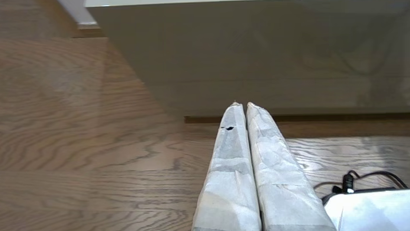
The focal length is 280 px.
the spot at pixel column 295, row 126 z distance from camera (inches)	36.2
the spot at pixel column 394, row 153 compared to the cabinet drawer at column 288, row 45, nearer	cabinet drawer at column 288, row 45
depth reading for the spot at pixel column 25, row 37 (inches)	45.2
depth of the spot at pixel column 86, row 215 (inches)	35.9
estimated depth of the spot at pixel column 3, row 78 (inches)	43.4
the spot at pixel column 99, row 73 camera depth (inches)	41.9
